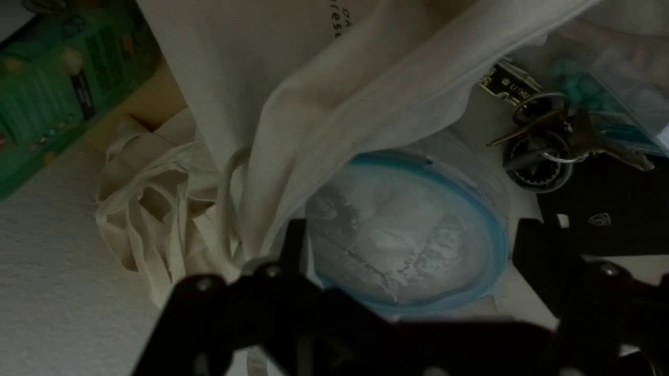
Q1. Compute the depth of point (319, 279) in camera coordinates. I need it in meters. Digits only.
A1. 0.304

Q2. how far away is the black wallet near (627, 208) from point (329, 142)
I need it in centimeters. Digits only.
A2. 22.5

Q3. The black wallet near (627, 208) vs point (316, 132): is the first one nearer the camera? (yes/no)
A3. No

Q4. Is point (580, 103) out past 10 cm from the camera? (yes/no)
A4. Yes

